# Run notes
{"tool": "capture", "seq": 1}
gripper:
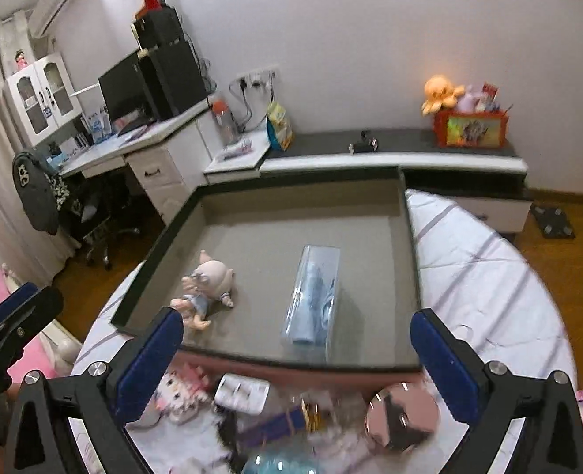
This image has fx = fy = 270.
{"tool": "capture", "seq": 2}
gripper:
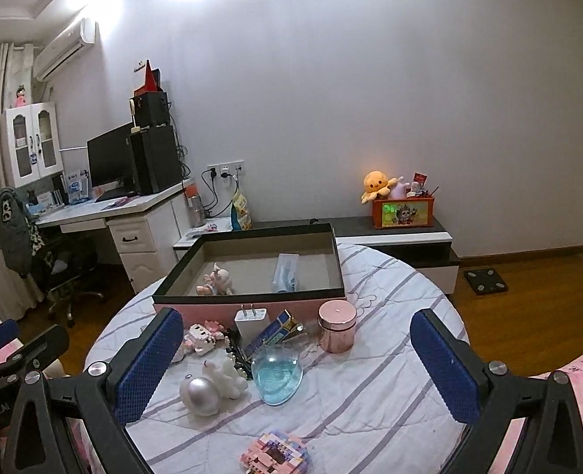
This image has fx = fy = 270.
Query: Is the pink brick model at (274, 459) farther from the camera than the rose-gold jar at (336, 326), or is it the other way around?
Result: rose-gold jar
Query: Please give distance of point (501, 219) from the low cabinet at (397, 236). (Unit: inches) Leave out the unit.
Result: 35.4
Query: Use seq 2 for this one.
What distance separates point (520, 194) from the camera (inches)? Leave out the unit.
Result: 52.0
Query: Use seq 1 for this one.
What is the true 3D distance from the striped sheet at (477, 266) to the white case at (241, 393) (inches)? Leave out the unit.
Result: 9.6
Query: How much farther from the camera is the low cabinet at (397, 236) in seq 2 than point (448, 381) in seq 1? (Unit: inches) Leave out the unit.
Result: 47.3
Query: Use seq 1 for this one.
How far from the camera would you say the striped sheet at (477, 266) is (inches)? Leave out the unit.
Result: 9.0
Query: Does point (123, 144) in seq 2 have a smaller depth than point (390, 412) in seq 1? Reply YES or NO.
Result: NO.
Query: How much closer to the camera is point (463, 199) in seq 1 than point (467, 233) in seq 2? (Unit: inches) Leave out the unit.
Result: 22.0
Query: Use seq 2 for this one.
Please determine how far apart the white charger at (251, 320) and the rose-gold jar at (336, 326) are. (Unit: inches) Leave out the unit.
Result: 4.1
